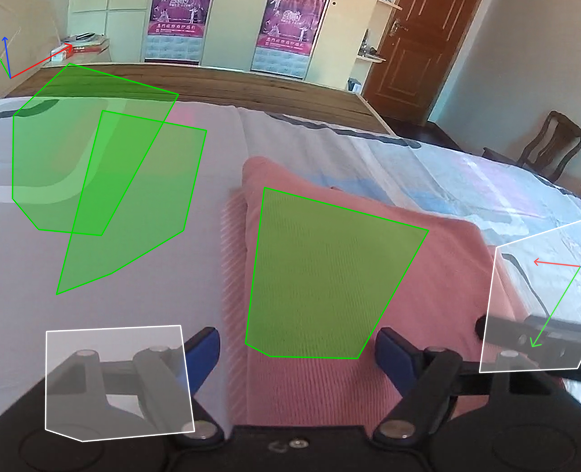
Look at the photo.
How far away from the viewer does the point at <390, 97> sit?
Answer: 298.1 cm
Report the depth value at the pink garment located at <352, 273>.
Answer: 18.4 cm
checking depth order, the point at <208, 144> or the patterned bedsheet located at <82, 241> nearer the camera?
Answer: the patterned bedsheet located at <82, 241>
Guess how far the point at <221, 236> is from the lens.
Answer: 24.9 cm
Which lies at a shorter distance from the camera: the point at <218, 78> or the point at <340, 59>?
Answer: the point at <218, 78>
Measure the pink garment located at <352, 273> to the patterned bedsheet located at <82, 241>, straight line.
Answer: 19.2 cm
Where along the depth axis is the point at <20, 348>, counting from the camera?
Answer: 14.2 cm
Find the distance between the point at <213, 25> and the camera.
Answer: 188.0 cm
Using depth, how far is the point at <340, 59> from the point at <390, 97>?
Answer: 95.0 cm
